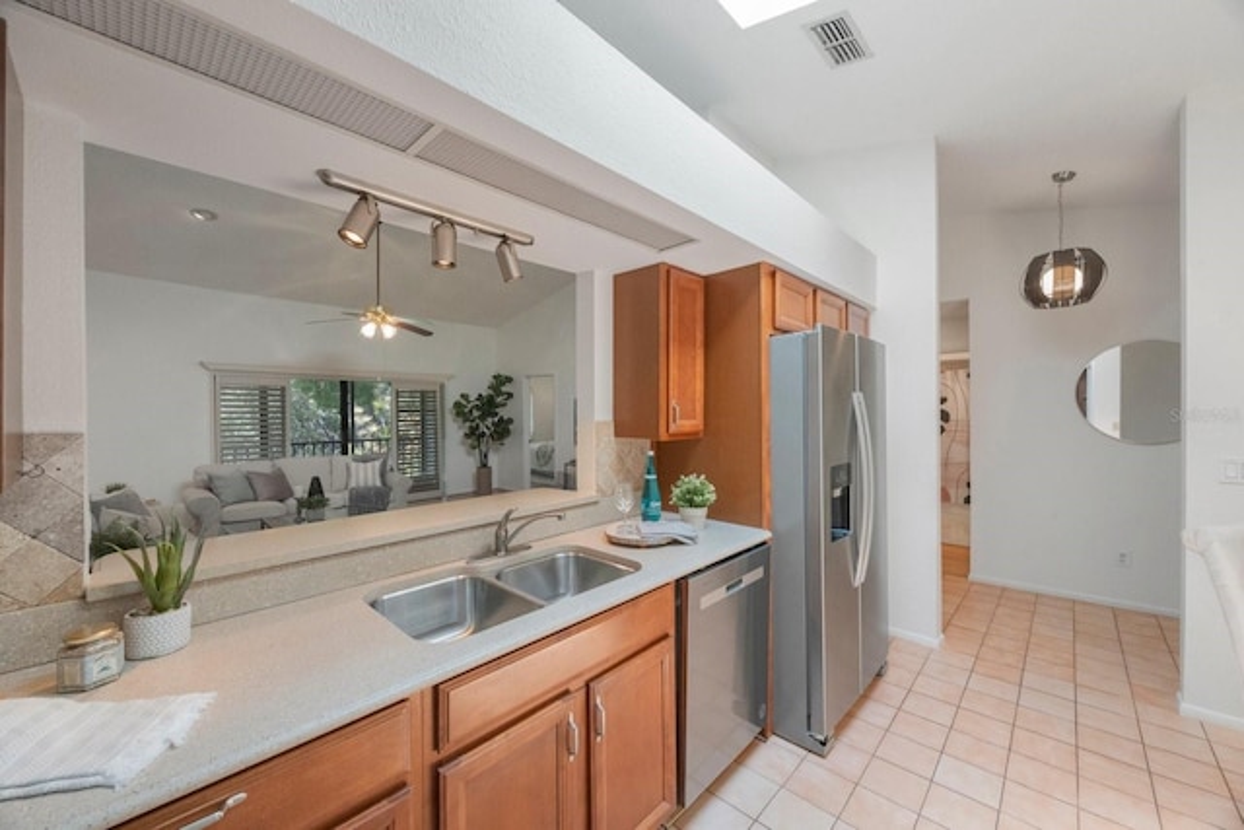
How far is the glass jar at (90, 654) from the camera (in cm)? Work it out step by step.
Edges: (90, 625), (90, 690)
True span ≈ 12.6 cm
Span in the image = 690 - 625 = 65 px
Focal length ≈ 490 px
Distance = focal length · true span / span in the image = 490 · 12.6 / 65 = 95.0 cm
